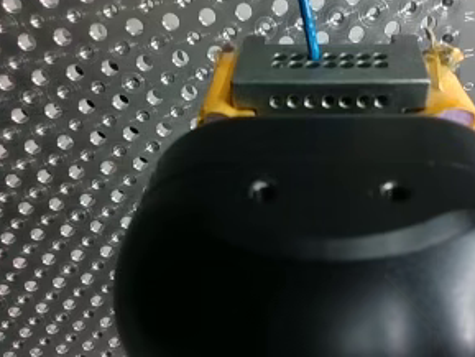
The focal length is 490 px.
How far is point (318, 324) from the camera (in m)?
0.064
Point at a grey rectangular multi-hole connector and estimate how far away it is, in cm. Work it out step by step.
Pixel: (367, 78)
Endpoints: (234, 75), (426, 73)
Size in pixels = √((426 − 234)² + (75 − 73)²) = 192 px
Real size ≈ 5.0 cm
Distance from the camera = focal length × real size / size in pixels = 490 × 5.0 / 192 = 12.8 cm
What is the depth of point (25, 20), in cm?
26.7
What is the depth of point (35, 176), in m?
0.308
